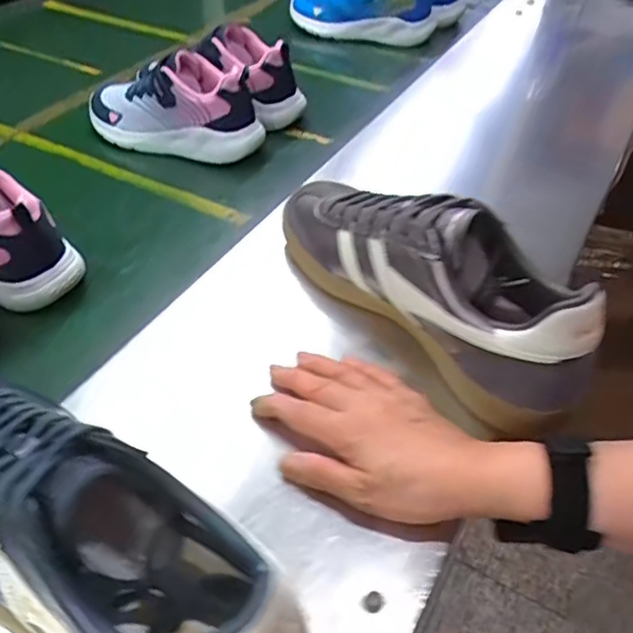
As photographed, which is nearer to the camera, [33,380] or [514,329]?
[514,329]

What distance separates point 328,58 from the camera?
99.8 centimetres

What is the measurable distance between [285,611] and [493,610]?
3.016 feet

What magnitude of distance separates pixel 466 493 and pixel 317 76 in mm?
686

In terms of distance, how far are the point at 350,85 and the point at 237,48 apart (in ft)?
0.583

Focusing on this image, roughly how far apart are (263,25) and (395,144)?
482mm

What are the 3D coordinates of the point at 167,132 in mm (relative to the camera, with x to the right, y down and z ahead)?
(-165, -204, 685)

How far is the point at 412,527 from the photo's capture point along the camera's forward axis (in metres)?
0.348

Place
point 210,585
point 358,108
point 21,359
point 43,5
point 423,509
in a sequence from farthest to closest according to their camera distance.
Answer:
point 43,5 > point 358,108 > point 21,359 > point 423,509 > point 210,585

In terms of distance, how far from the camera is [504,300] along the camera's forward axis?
44.7cm

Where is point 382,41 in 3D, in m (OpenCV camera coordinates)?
(0.099, -0.411, 0.923)

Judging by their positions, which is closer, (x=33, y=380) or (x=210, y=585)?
(x=210, y=585)

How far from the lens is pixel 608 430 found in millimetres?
1044

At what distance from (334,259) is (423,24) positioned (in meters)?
0.655

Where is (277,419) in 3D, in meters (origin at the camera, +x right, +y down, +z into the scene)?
(-0.025, 0.066, 0.398)

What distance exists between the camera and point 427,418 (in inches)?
14.62

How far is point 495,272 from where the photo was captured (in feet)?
1.462

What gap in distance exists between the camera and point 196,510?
0.281 meters

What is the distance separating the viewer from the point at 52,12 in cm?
109.3

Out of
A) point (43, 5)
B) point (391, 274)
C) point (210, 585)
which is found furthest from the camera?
point (43, 5)

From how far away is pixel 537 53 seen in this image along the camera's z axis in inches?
44.82

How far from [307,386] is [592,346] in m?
0.176

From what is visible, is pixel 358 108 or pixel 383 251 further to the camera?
pixel 358 108
